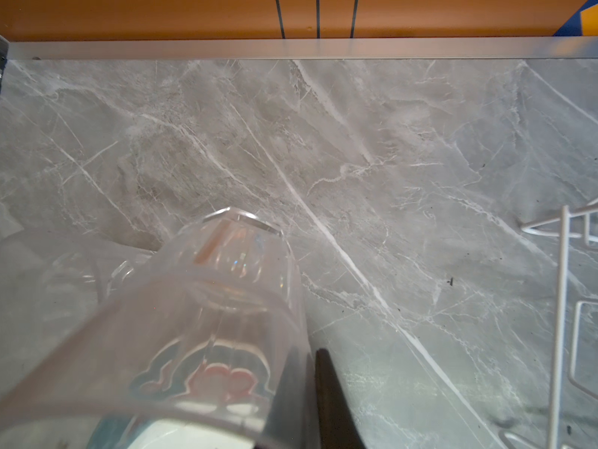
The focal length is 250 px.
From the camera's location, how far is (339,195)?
0.728 ft

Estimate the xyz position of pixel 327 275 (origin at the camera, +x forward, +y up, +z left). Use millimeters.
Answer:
(215, -40, -25)

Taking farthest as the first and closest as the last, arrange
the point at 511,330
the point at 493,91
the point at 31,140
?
the point at 31,140 → the point at 493,91 → the point at 511,330

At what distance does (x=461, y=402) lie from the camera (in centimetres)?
19.3

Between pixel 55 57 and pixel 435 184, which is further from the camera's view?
pixel 55 57

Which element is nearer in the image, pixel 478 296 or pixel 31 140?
pixel 478 296

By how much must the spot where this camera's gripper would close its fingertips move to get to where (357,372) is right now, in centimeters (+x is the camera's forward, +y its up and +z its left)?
(10.9, -6.2, -4.4)

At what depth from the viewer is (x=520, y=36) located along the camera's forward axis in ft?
0.797

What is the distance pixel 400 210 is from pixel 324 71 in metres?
0.143

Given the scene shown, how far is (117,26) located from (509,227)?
0.427 metres

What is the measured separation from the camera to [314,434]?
0.261ft

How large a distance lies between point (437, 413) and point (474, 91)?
0.847 feet

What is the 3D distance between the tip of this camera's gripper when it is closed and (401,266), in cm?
14.3

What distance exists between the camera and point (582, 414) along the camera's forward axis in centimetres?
18.4

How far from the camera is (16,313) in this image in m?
0.238

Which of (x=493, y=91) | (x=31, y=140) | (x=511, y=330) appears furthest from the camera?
(x=31, y=140)

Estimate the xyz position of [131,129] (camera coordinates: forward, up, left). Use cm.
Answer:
(24.9, 8.6, 16.2)

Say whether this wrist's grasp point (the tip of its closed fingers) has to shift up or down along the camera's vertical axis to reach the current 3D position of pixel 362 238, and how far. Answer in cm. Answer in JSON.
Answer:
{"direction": "up", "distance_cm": 3.8}

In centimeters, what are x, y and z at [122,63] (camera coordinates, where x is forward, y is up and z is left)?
(25.9, 15.3, 17.8)

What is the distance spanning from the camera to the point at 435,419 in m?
0.194

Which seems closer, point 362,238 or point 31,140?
point 362,238

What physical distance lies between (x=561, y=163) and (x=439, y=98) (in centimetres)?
11.5

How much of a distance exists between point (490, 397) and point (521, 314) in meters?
0.066

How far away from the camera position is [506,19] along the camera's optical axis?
232 millimetres

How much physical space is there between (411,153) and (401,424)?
20.8cm

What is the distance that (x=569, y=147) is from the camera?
0.208 meters

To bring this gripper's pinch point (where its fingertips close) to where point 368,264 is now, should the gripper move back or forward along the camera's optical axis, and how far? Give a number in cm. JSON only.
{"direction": "forward", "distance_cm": 11.8}
